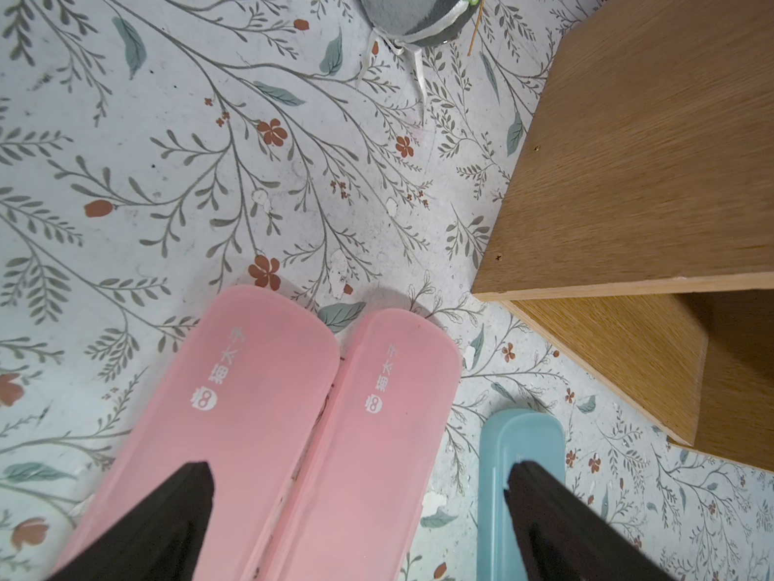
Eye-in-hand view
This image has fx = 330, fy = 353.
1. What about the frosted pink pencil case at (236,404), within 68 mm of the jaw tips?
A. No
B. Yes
A. No
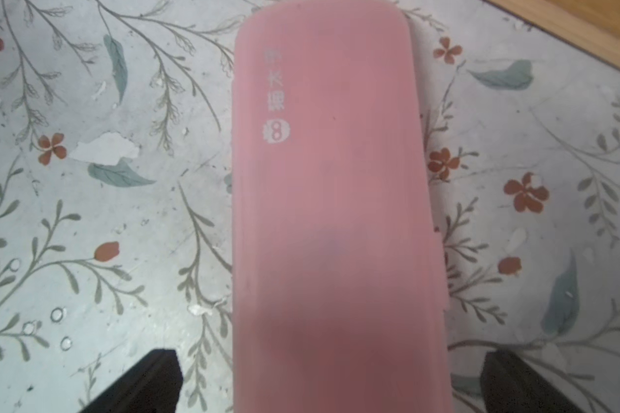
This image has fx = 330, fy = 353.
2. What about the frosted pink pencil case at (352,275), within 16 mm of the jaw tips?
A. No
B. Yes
A. No
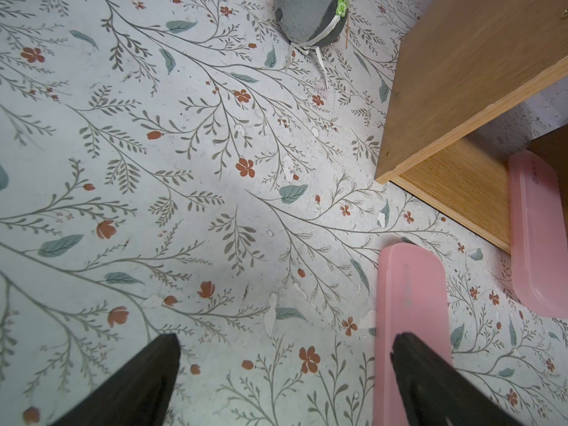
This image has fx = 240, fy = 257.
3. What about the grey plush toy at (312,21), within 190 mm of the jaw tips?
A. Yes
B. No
B. No
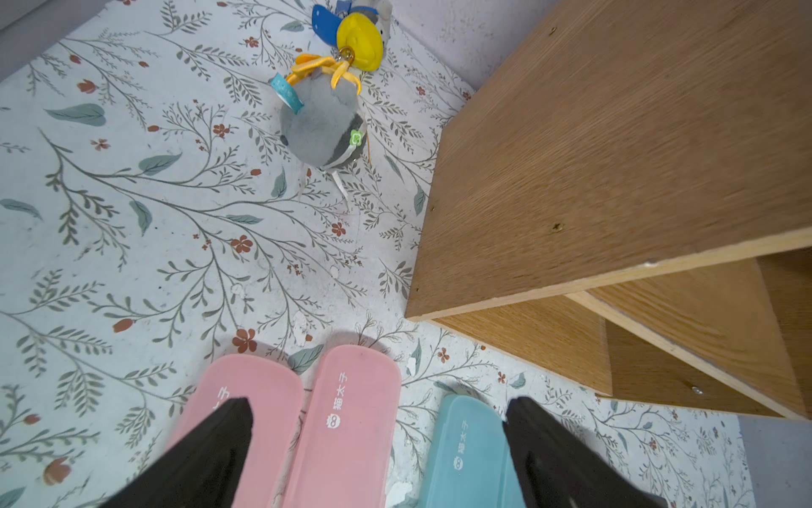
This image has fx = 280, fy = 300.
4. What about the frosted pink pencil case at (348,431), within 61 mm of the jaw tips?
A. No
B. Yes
A. No
